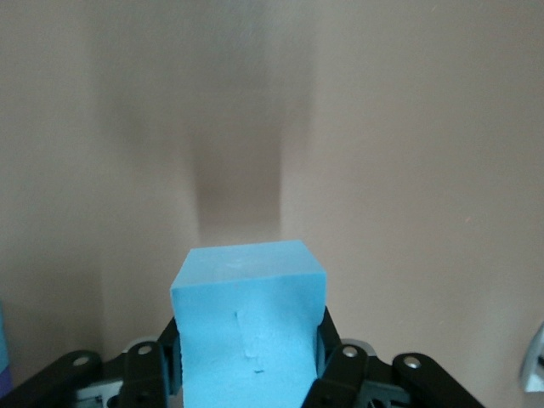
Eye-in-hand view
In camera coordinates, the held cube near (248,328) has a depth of 130 mm.
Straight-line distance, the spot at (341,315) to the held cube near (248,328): 181 mm.
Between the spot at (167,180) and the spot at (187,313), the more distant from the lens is the spot at (167,180).
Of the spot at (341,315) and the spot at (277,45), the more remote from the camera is the spot at (341,315).
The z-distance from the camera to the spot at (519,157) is 270 mm.
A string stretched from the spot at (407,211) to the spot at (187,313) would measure 206 mm.
